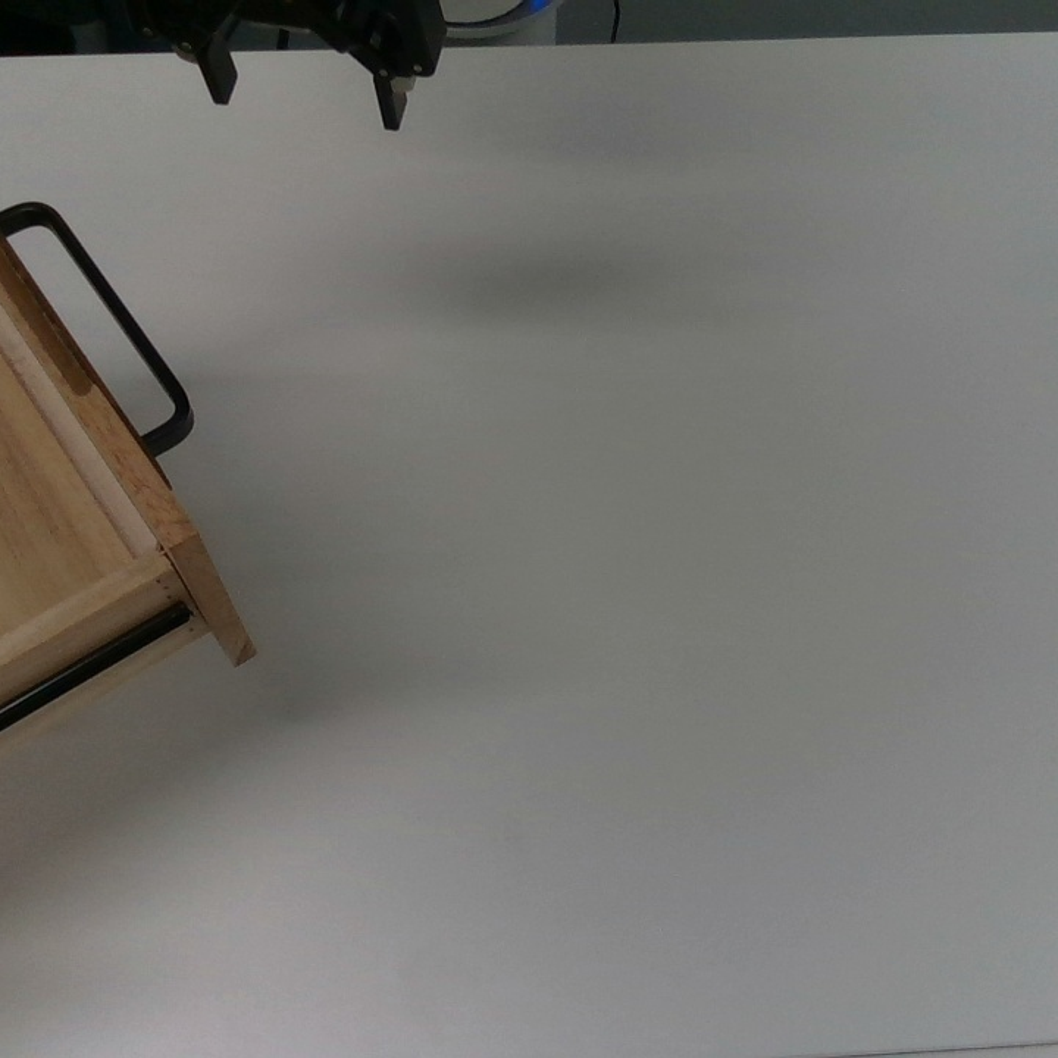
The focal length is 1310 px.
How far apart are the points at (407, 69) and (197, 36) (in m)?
0.103
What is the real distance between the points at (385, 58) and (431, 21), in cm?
2.7
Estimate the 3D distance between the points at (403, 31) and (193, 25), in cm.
10.7
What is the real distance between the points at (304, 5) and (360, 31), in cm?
3.2
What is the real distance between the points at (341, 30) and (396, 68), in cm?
3.4
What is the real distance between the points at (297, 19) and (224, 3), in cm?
3.3
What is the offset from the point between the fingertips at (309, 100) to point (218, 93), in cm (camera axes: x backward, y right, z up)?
0.7, -4.5, 0.2
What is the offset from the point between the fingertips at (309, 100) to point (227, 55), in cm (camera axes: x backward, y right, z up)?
0.6, -4.1, 2.1
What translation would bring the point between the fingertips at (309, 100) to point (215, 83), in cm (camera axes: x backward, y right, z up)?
1.4, -4.5, 0.4
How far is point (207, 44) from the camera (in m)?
0.647
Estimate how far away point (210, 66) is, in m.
0.652
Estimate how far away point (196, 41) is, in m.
0.636
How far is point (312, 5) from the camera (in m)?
0.591
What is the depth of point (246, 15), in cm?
61.4
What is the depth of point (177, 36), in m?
0.635
